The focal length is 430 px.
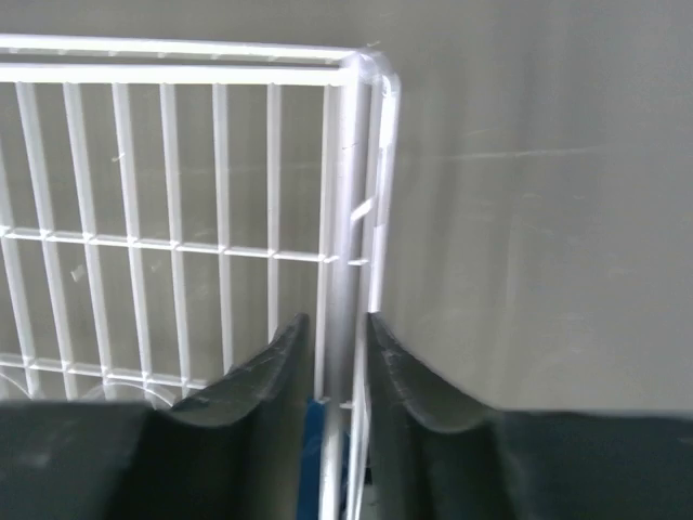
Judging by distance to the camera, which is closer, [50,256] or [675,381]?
[675,381]

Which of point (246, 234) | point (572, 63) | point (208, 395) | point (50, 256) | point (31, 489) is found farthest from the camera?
point (50, 256)

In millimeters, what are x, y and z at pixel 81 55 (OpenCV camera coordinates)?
(-158, -124, 251)

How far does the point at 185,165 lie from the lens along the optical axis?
0.257 m

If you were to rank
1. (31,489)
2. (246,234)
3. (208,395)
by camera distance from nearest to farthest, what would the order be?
(31,489) → (208,395) → (246,234)

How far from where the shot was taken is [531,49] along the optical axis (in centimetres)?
21.1

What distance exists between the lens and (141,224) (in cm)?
27.3

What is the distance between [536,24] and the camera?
0.680 feet

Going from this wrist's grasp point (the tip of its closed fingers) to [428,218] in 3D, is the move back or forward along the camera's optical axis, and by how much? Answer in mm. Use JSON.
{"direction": "forward", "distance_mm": 93}

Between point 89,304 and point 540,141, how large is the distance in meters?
0.309

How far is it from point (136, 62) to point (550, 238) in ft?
0.847

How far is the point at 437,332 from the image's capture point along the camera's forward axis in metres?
0.260

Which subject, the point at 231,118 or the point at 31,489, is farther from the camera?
the point at 231,118

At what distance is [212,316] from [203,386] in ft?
0.181

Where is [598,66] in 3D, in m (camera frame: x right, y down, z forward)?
(0.125, -0.098, 0.208)

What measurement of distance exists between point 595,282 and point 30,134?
35.6cm

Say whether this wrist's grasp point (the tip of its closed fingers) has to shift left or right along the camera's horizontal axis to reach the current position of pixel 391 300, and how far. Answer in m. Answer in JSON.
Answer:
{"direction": "right", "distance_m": 0.031}

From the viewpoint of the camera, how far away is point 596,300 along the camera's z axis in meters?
0.239

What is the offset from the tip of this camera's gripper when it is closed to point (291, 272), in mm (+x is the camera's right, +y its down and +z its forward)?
(-30, -15, 116)

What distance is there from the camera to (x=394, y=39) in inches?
8.65

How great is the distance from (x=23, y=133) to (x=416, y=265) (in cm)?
26.4

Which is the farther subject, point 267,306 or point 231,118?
point 267,306

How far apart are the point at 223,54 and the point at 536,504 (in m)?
0.258

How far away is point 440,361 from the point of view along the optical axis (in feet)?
0.869

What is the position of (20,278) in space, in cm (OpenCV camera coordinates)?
(-23.5, 1.1, 30.1)

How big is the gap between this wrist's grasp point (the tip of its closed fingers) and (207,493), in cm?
9.8

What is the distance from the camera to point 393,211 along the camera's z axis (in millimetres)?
244
